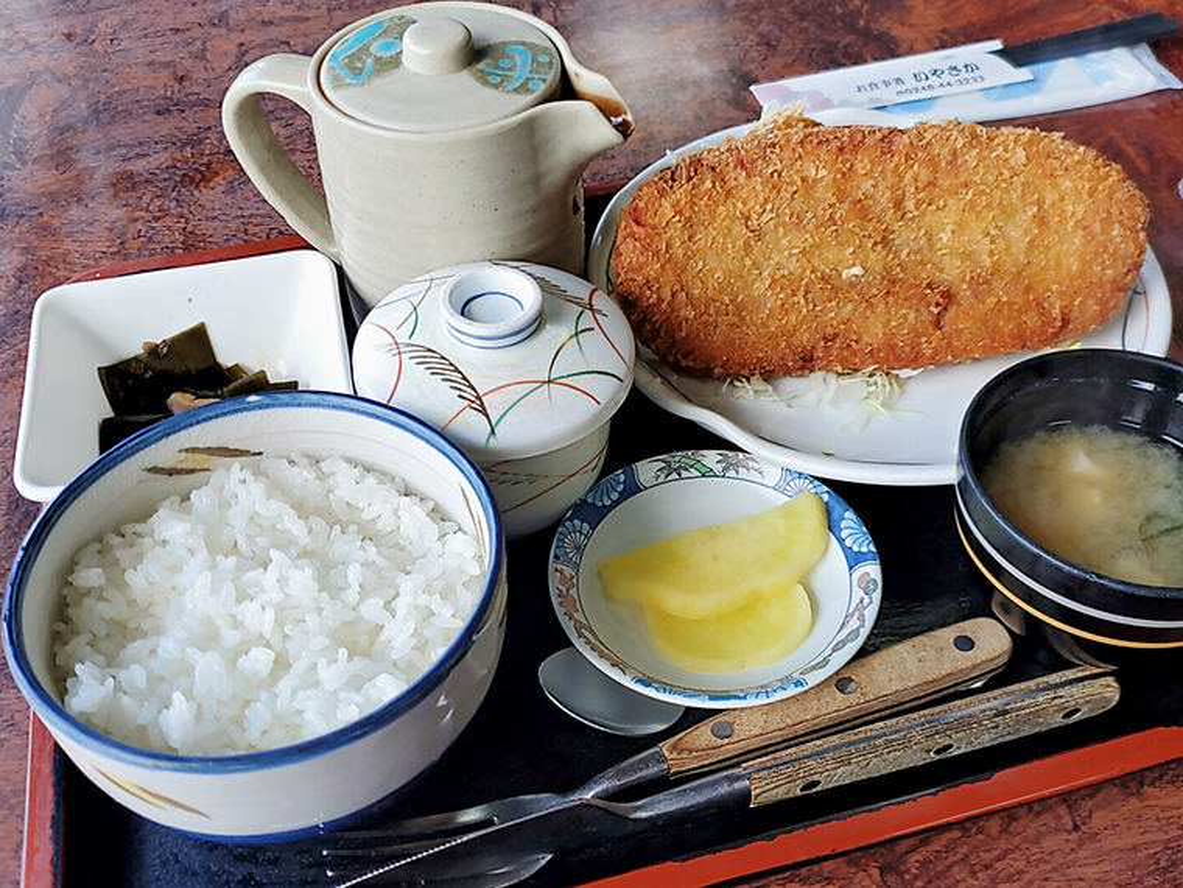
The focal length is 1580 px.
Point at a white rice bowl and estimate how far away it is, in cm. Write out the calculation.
Pixel: (263, 606)
Edges: (58, 666), (478, 547)
Size in the image = √((478 − 58)² + (666 − 547)²) = 437 px
True size ≈ 13.5 cm
Distance = focal length × true size ÷ size in the image = 1580 × 13.5 ÷ 437 = 48.8 cm
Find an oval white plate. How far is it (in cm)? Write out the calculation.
Pixel: (849, 424)
Edges: (638, 373), (1161, 354)
Size in the image = √((1161 − 638)² + (373 − 354)²) = 523 px
True size ≈ 19.8 cm
Distance = focal length × true size ÷ size in the image = 1580 × 19.8 ÷ 523 = 59.8 cm
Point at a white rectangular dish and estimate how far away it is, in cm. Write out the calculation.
Pixel: (159, 309)
Edges: (22, 402), (336, 281)
Size in the image = √((336 − 22)² + (402 − 281)²) = 337 px
True size ≈ 12.7 cm
Distance = focal length × true size ÷ size in the image = 1580 × 12.7 ÷ 337 = 59.5 cm
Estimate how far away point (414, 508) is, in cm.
51.4
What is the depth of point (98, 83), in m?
0.803
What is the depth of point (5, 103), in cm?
79.3
